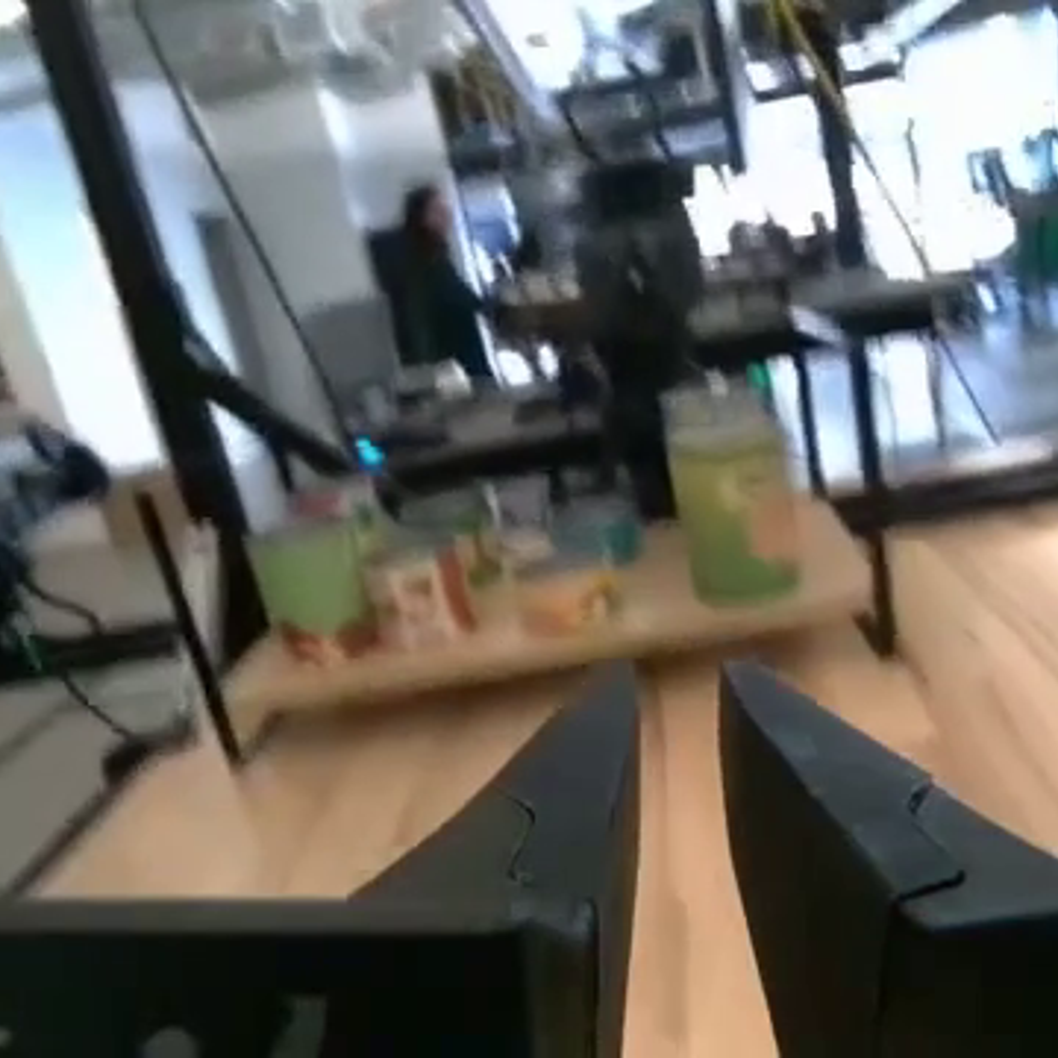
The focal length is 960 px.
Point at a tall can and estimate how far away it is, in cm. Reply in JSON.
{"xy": [733, 486], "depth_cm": 53.3}
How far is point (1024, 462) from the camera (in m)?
0.805
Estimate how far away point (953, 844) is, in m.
0.065
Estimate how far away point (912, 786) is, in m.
0.075
